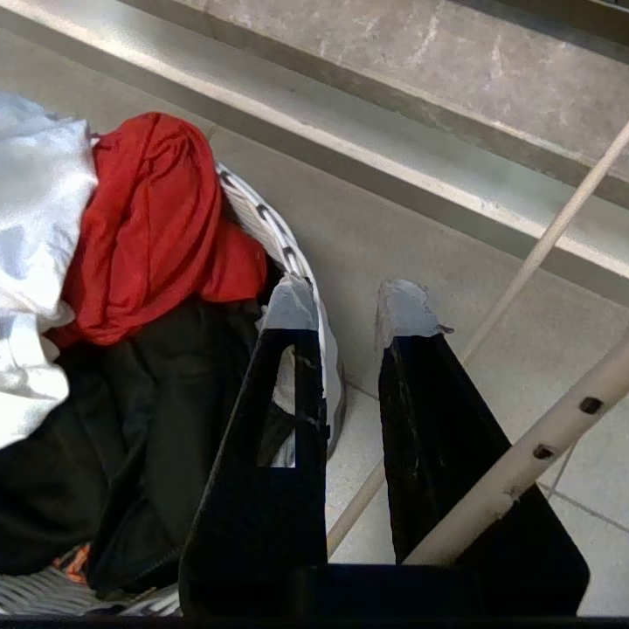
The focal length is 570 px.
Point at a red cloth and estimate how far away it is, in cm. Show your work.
Location: (162, 252)
Edges: (105, 136), (163, 313)
Span in the image = sqrt((163 - 105)**2 + (313 - 136)**2) = 186 px
True span ~ 12.8 cm
Distance = focal length * true span / span in the image = 570 * 12.8 / 186 = 39.2 cm
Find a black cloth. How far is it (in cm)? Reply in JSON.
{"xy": [100, 481], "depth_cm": 40.0}
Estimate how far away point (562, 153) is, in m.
0.436
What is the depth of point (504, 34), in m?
0.454
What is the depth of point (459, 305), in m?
0.704
